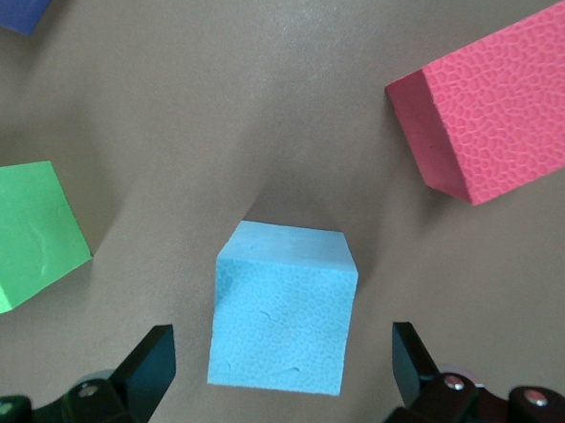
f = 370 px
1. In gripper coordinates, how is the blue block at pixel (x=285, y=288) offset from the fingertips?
Looks like 0.1 cm right, 2.3 cm up and 1.1 cm back.
